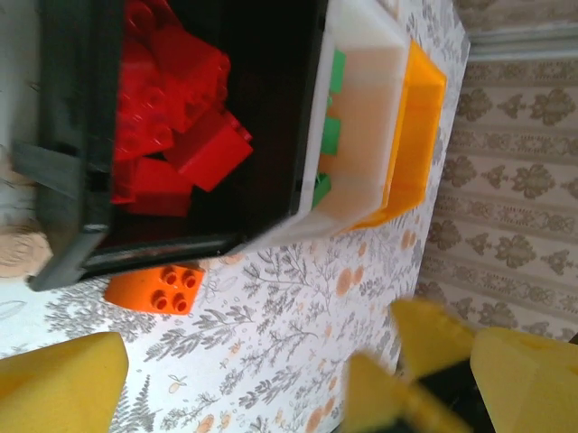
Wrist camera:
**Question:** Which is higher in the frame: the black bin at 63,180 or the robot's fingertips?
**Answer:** The black bin at 63,180 is higher in the frame.

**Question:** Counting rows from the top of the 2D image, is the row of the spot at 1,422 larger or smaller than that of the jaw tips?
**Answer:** The row number is larger for the spot at 1,422.

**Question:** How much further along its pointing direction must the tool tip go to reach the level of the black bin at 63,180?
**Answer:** Estimated 43 millimetres.

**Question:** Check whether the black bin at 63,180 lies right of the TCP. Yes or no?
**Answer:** no

